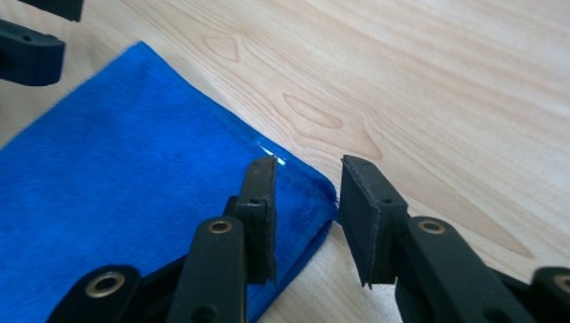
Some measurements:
Q1. Tell me the distance between the camera and the spot at pixel (30,158).
A1. 14 centimeters

Q2. Which one's further back, the spot at pixel (395,273) or the cloth at (136,154)?
A2. The cloth at (136,154)

Q3. Compute the depth of the spot at pixel (339,310) in camera coordinates.
A3. 12 centimeters

Q4. What depth would a depth sensor at the camera report for the spot at pixel (140,234)?
A4. 12 centimeters

Q5. the depth at the spot at pixel (559,158)?
A5. 14 centimeters

Q6. How far does the cloth at (136,154) sit from the spot at pixel (182,176)?
A6. 3 centimeters

Q7. How much distance lies between the spot at pixel (339,310) and the spot at pixel (140,234), point to point?
A7. 9 centimeters

Q8. What's the length of the vector from the spot at pixel (30,158) to the spot at pixel (39,307)?
A8. 7 centimeters

